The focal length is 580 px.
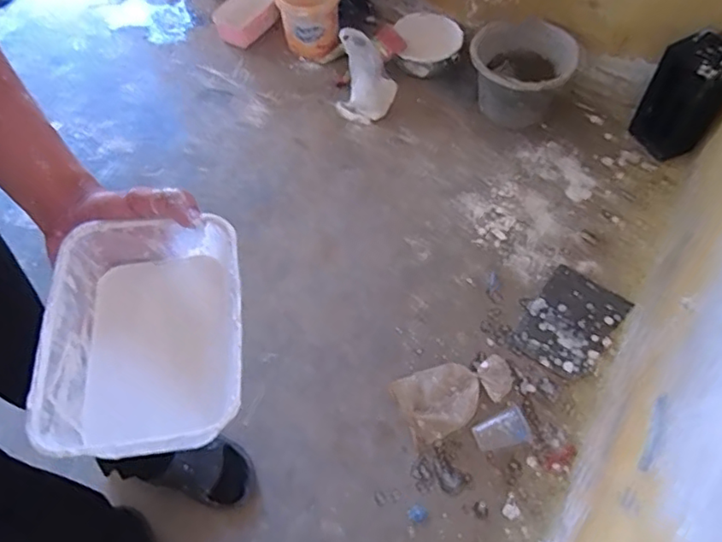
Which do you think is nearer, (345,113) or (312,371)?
(312,371)

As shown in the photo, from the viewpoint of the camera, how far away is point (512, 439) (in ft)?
3.474

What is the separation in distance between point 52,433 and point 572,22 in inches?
59.22

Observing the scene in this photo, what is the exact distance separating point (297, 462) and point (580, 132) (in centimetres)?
105.8

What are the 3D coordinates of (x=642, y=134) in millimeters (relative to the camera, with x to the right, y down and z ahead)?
(684, -332, 1409)

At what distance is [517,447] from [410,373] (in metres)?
0.239

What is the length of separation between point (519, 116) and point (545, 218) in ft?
1.064

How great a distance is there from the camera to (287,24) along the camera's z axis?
1.578 meters

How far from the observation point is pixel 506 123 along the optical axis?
149.2 centimetres

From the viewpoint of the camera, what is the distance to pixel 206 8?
179.2 centimetres

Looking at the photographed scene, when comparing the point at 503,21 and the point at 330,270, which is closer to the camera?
the point at 330,270

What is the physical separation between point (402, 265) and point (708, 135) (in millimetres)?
773

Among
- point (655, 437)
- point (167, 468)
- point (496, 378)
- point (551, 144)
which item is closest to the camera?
point (655, 437)

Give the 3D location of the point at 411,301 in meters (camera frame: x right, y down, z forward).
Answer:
(0.108, 0.065, 1.241)

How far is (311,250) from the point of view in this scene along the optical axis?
1321 mm

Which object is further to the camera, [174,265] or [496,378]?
[496,378]

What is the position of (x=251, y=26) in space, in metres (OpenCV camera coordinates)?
(-0.309, -0.690, 1.637)

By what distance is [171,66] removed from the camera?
64.39 inches

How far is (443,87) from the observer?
1.605 metres

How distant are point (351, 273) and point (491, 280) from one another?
1.009 ft

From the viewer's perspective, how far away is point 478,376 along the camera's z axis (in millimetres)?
1133

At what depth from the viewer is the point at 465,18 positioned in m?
1.552

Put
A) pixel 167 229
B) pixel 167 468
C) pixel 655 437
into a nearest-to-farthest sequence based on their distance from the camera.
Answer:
pixel 167 229, pixel 655 437, pixel 167 468
